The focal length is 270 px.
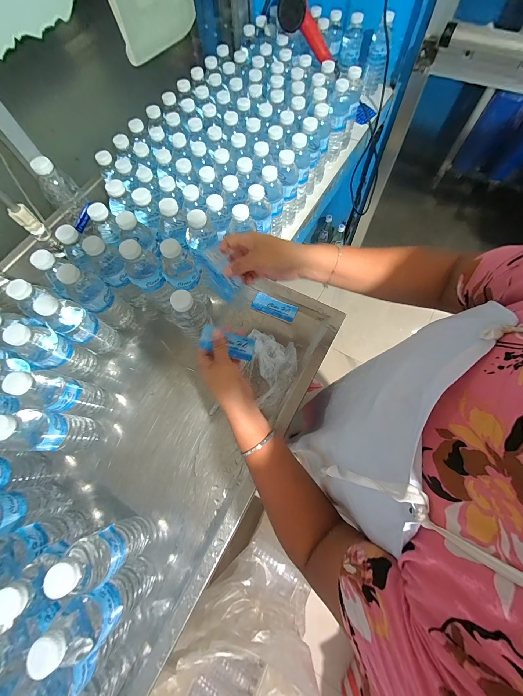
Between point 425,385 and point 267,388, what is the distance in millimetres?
306

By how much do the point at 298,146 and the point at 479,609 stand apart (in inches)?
27.86

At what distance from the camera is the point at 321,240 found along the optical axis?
153.1cm

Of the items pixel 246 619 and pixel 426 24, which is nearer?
pixel 246 619

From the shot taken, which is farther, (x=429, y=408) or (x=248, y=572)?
(x=248, y=572)

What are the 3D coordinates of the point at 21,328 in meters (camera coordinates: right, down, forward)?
(-0.348, -0.029, 0.388)

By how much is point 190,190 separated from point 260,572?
88.3 centimetres

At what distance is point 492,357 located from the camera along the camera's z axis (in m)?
0.212

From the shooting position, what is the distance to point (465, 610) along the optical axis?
14.7cm

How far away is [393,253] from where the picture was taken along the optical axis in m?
0.367

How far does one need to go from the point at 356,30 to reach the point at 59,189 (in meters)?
0.934

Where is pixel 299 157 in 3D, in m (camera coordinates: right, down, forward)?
(0.084, -0.424, 0.595)

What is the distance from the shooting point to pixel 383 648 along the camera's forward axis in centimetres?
18.2

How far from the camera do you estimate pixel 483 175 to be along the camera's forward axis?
1.632m

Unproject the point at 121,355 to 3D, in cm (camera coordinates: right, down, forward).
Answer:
(-30.1, 1.5, 57.4)

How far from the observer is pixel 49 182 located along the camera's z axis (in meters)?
0.478

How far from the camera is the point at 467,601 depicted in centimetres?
14.8

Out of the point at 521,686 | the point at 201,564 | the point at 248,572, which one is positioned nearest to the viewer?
the point at 521,686

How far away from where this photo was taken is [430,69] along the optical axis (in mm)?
768

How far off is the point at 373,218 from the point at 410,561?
198.3 centimetres

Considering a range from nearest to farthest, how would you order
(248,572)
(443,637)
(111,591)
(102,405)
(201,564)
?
(443,637) → (111,591) → (201,564) → (102,405) → (248,572)

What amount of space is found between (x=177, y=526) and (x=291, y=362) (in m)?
0.343

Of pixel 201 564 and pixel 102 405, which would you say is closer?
pixel 201 564
